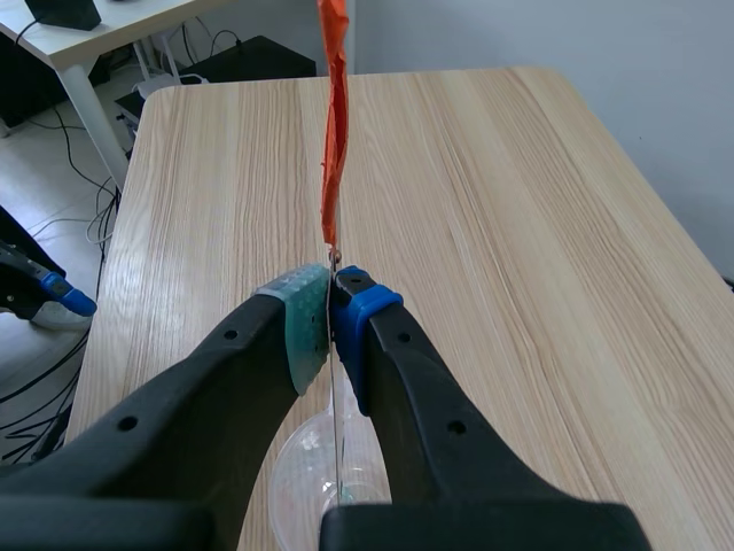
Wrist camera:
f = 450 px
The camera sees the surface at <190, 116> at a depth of 0.57 m.
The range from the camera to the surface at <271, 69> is 1.10 m.
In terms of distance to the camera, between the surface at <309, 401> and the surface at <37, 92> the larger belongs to the surface at <37, 92>.
